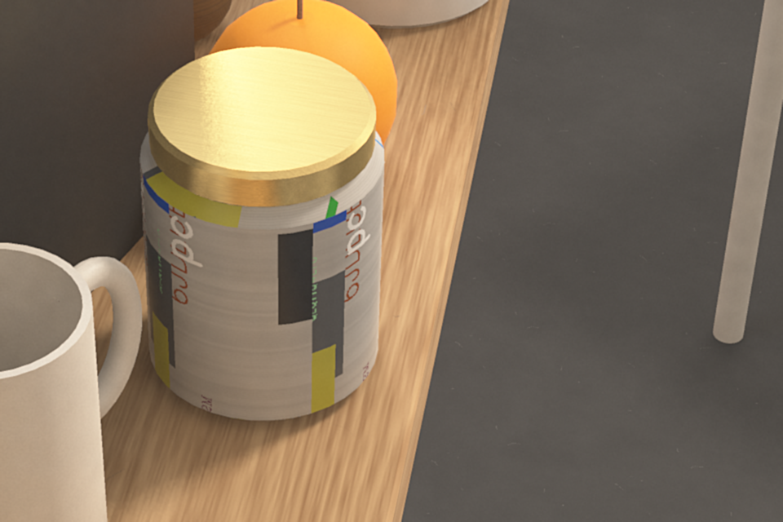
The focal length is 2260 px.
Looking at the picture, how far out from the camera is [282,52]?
799mm

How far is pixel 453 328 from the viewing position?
209.9 cm

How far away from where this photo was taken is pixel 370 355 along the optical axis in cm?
82.4

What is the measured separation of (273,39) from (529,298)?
1273mm

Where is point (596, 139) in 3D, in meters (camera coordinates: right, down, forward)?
(0.212, -0.126, 2.340)

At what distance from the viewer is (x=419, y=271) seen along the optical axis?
0.885 m

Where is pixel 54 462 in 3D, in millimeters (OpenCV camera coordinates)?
(-107, 64, 716)

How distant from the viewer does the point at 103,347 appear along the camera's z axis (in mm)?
844

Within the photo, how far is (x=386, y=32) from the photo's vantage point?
101.7 centimetres

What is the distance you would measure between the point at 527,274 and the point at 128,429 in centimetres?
137.3

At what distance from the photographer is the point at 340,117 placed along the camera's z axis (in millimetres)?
769

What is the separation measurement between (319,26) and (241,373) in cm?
16.3

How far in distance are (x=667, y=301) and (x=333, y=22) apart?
1286 millimetres

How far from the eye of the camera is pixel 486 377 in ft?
6.717

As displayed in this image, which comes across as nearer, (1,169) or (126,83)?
(1,169)

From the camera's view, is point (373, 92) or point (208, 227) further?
point (373, 92)

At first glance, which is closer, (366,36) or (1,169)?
(1,169)

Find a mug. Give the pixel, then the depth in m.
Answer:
(59, 382), 0.699 m
